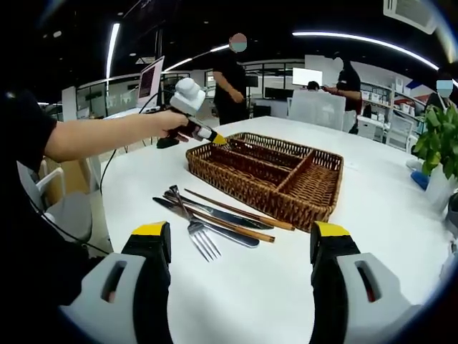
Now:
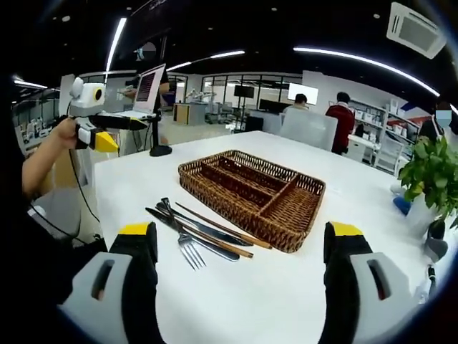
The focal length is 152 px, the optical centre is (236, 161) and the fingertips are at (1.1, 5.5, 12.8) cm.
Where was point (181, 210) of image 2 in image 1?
[191, 196]
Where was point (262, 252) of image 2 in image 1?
[285, 235]
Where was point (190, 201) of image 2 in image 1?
[201, 187]
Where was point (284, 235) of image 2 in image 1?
[308, 211]
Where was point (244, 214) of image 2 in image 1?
[261, 192]
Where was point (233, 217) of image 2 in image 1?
[249, 198]
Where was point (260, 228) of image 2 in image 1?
[279, 208]
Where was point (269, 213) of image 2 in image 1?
[288, 192]
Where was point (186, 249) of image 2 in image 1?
[197, 238]
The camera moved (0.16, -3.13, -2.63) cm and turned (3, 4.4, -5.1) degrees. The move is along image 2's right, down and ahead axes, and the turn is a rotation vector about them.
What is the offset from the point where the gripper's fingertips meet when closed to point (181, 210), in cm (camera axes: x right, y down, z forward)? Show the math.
Match in image 1: (191, 196)
Lens distortion: small
With the camera's turn undone = (191, 196) rotated by (-3, -4.4, 5.1) degrees = (174, 201)
Disparity in y = 201 - 210 = -9 px, too small to triangulate
Depth by eye: about 31.2 cm
Right of the camera: about -12.3 cm
Down from the camera: about 11.0 cm
From the fingertips = (right, down, depth) - fingertips = (-12.3, 11.0, 31.2) - (1.1, 5.5, 12.8) = (-13.4, 5.5, 18.4) cm
If I closed now, would that point be between the fingertips? no
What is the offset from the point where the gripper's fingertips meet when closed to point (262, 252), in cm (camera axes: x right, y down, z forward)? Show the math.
Match in image 1: (285, 235)
Lens distortion: too large to triangulate
Depth by eye: about 23.0 cm
Right of the camera: about 4.7 cm
Down from the camera: about 16.1 cm
From the fingertips = (right, down, depth) - fingertips = (4.7, 16.1, 23.0) - (1.1, 5.5, 12.8) = (3.6, 10.6, 10.2) cm
If I closed now, would that point be between the fingertips? no
